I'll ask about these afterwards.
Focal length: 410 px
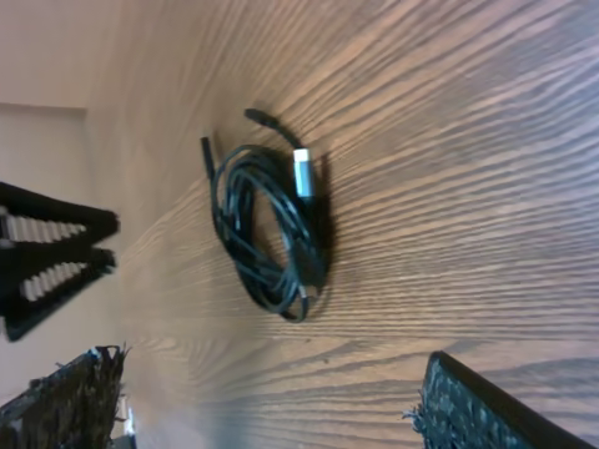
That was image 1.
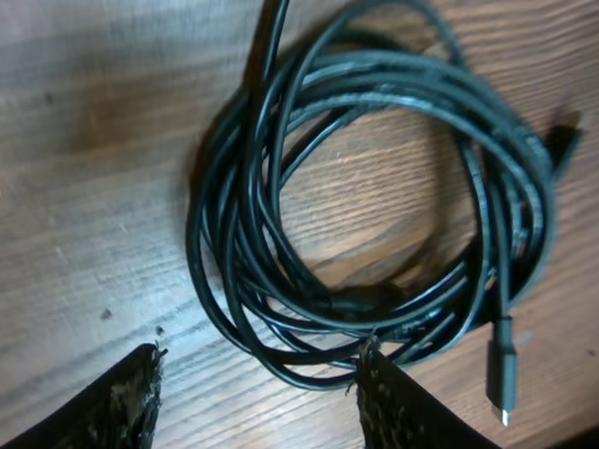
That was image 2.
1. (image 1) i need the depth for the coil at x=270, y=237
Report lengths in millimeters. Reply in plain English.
Roughly 312 mm from the viewpoint.
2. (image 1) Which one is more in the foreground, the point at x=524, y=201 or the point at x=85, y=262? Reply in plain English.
the point at x=524, y=201
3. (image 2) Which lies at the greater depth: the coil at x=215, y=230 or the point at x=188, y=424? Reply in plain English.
My answer is the point at x=188, y=424.
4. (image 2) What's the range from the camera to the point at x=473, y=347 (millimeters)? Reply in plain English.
220 mm.
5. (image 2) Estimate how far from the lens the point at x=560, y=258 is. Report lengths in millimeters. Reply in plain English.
The depth is 216 mm.
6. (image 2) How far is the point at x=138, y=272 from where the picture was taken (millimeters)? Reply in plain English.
Around 141 mm.
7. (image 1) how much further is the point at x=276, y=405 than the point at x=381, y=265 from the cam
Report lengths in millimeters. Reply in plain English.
Something like 111 mm.
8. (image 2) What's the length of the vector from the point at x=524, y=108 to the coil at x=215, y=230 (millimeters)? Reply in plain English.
Straight line: 135 mm.
